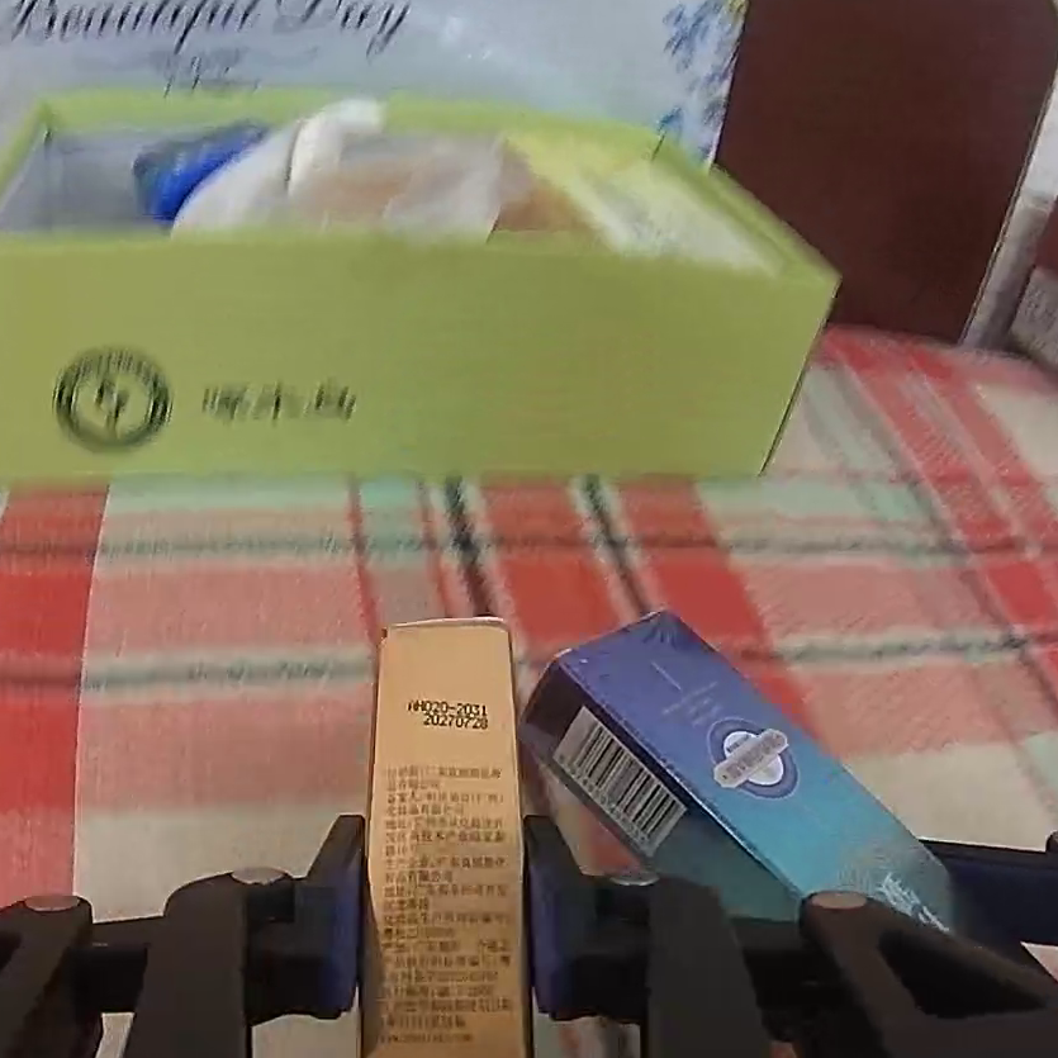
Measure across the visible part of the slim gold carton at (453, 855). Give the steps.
True span ≈ 2.2 cm
Edges: (365, 855), (523, 855)
Span in pixels = 523 − 365 = 158 px
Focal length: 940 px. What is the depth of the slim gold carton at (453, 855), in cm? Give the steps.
Depth = focal length × true span ÷ span in pixels = 940 × 2.2 ÷ 158 = 13.1 cm
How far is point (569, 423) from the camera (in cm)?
30.1
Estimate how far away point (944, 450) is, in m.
0.385
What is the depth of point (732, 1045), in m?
0.067
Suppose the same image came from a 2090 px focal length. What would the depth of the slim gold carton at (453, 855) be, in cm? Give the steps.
Depth = focal length × true span ÷ span in pixels = 2090 × 2.2 ÷ 158 = 29.1 cm
